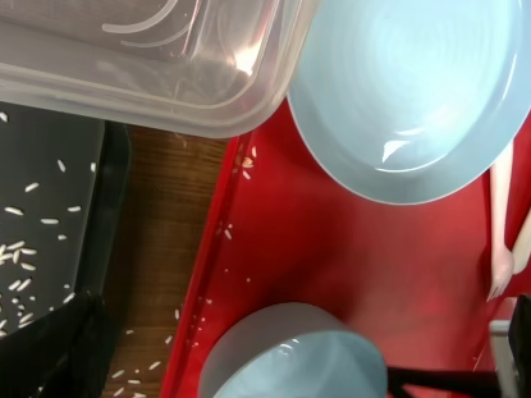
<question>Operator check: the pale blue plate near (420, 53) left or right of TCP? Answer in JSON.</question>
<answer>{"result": "right"}</answer>
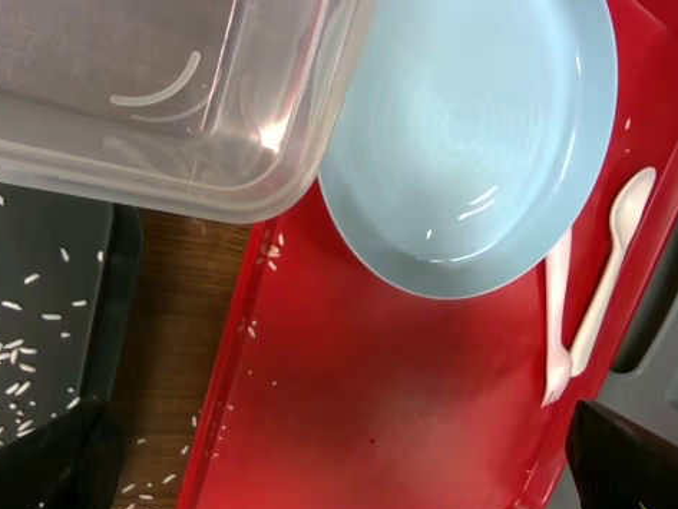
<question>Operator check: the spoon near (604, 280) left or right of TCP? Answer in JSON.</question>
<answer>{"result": "right"}</answer>
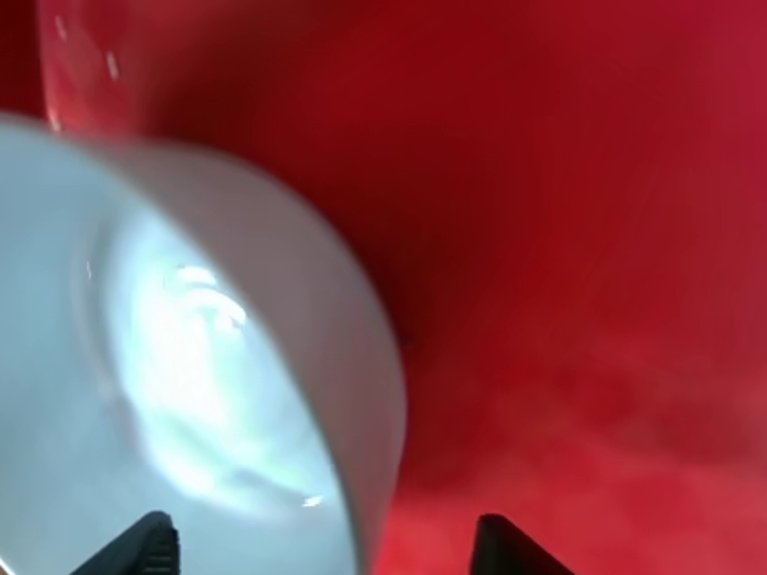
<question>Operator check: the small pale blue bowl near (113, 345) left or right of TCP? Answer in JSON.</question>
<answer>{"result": "left"}</answer>
